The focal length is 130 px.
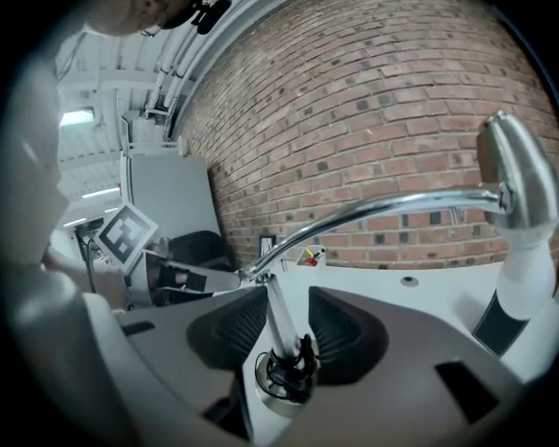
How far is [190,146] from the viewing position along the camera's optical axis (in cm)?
110.2

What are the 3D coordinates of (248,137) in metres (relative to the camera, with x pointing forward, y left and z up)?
(0.630, 0.182, 0.464)

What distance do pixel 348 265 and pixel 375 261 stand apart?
0.10 meters

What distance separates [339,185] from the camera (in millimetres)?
441

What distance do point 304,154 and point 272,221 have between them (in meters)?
0.35

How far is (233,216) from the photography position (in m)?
0.86

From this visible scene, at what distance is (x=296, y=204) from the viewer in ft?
1.84

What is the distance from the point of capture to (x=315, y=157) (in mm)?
463

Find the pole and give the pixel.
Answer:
(280, 321)

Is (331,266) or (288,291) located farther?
(331,266)

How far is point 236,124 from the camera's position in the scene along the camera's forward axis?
660 millimetres

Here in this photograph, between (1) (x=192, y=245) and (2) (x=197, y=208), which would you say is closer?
(1) (x=192, y=245)

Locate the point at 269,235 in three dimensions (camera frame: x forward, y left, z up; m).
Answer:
(0.700, 0.068, -0.065)

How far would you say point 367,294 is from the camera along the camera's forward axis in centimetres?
31.3

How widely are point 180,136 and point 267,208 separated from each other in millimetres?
1377

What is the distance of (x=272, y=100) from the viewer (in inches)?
19.41

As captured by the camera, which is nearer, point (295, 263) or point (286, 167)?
point (286, 167)

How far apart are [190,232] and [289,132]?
30.38 inches
